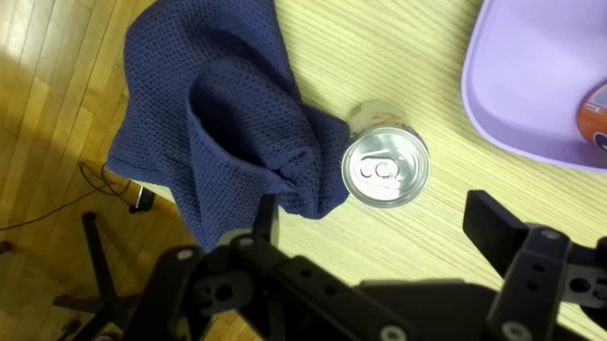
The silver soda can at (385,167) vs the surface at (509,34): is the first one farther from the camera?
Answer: Nope
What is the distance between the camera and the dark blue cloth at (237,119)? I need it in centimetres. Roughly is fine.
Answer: 29 centimeters from the camera.
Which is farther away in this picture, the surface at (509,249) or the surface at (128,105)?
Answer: The surface at (128,105) is further away.
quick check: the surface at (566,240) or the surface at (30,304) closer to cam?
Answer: The surface at (566,240).
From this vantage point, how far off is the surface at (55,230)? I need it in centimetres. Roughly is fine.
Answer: That's 134 centimeters.
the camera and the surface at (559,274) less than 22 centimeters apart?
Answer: Yep
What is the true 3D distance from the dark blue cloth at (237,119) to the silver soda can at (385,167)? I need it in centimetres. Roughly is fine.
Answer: I'd say 13 centimeters.
